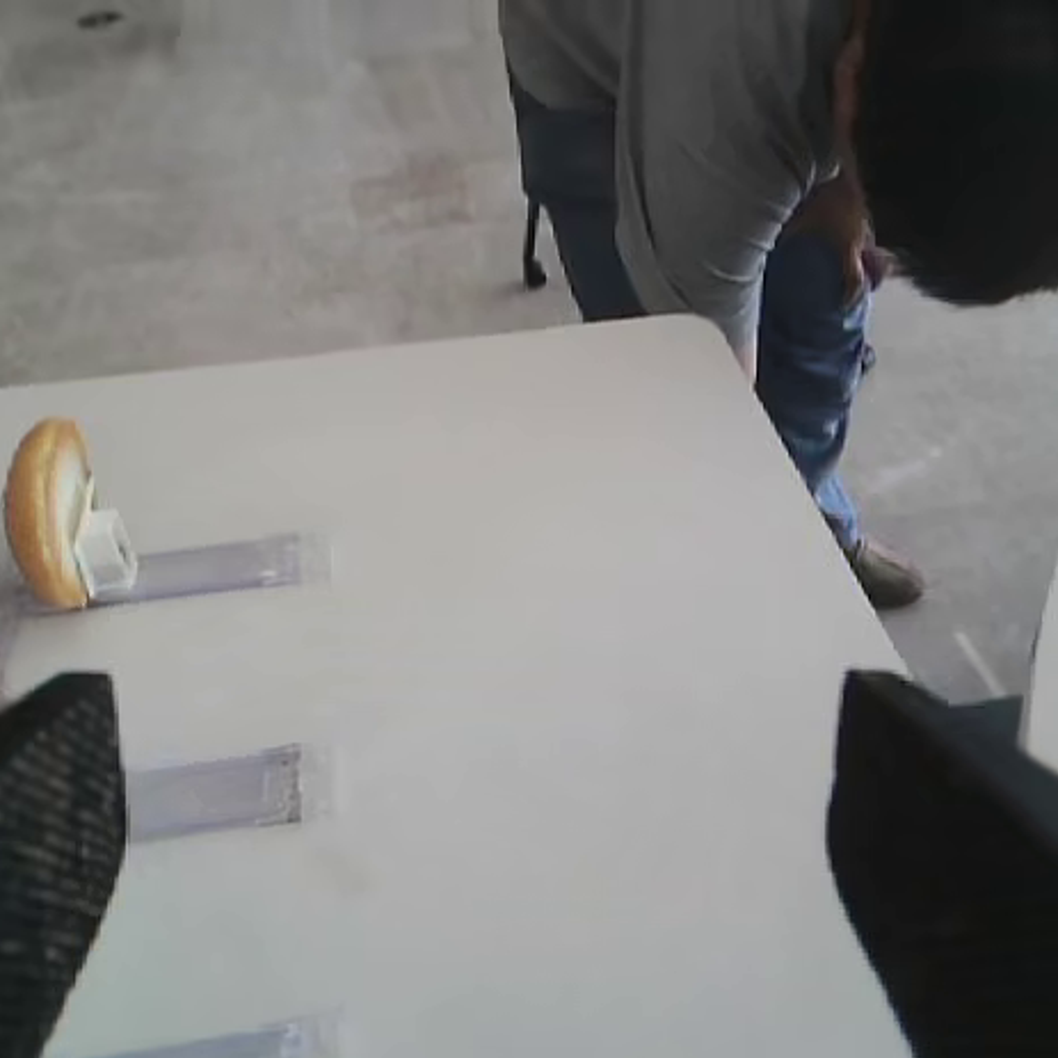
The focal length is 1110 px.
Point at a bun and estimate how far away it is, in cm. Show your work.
Pixel: (49, 481)
Edges: (47, 419), (47, 604)
Span in pixels = 604 - 419 = 185 px
Physical span ≈ 9.2 cm
Distance = focal length × physical span / span in pixels = 1110 × 9.2 / 185 = 55.2 cm
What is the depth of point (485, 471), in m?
0.667
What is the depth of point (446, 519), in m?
0.636
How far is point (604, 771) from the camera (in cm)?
49.8
